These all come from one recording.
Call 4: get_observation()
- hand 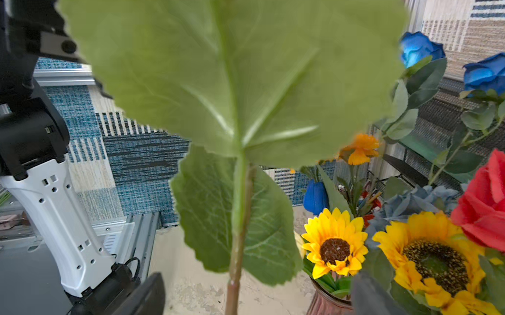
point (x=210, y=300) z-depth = 0.541 m
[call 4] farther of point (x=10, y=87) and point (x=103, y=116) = point (x=103, y=116)
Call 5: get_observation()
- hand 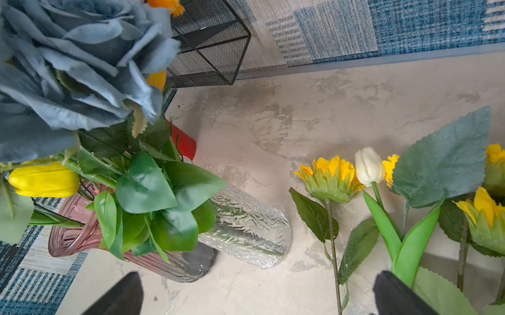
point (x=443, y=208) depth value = 0.251 m
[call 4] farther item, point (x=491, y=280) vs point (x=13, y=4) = point (x=491, y=280)
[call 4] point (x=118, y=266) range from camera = 0.459 m
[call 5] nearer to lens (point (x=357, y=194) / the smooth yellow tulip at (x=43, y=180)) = the smooth yellow tulip at (x=43, y=180)
